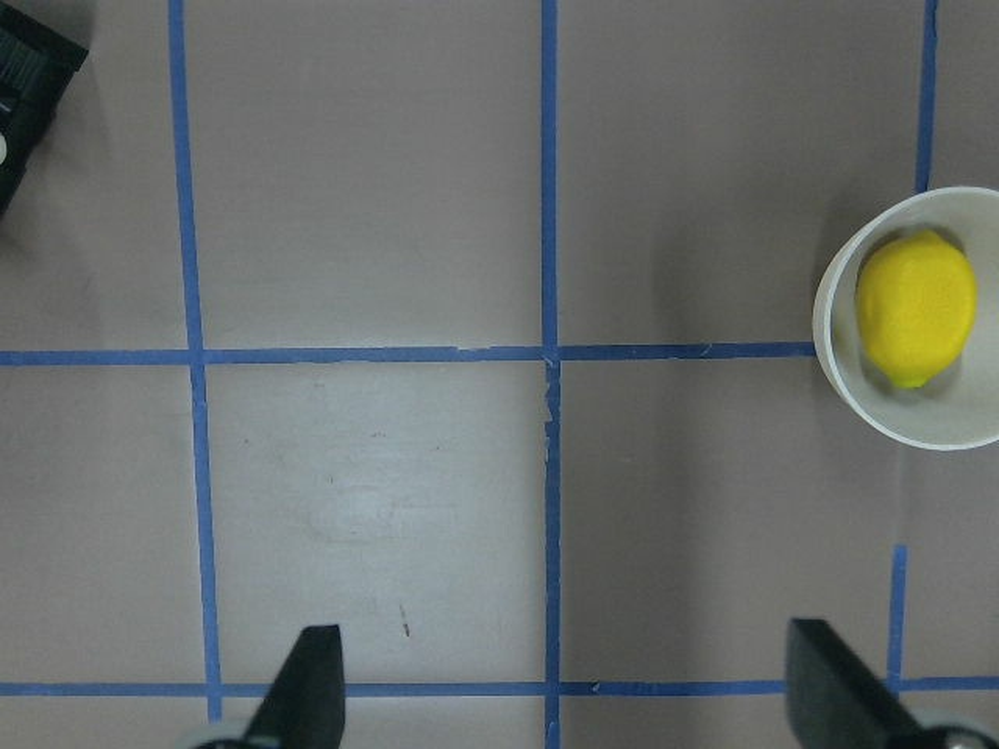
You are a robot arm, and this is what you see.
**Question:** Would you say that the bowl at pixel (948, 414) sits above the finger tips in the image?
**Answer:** Yes.

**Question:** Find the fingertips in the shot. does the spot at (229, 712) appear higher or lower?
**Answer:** The spot at (229, 712) is lower in the shot.

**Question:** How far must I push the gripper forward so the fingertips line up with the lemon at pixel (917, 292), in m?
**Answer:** Approximately 0.280 metres.

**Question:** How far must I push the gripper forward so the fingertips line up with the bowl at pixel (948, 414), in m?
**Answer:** Approximately 0.312 metres.

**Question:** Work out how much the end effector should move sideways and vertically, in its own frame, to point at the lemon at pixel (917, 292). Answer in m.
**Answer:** Move 0.230 metres right and 0.077 metres up.

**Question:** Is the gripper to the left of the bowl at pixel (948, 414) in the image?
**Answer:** Yes

